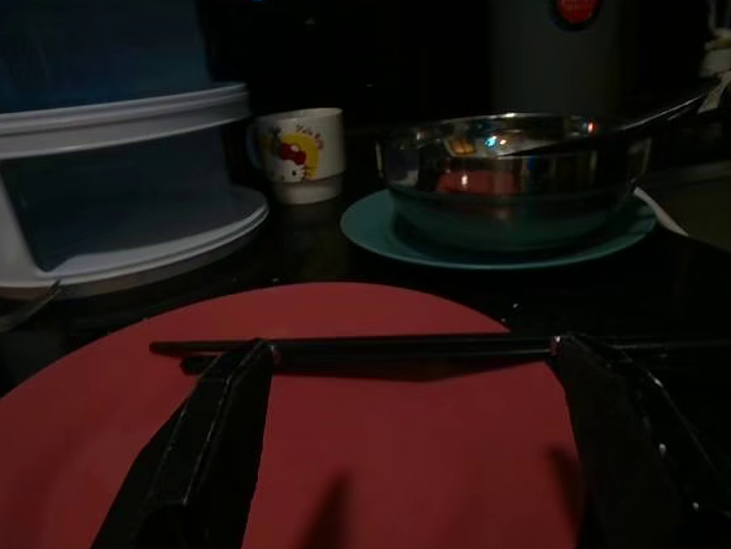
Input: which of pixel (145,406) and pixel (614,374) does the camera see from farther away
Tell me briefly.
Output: Pixel (145,406), it's more distant.
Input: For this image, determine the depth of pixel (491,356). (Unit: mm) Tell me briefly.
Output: Looks like 207 mm.
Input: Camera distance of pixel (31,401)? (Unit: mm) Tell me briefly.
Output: That's 217 mm.
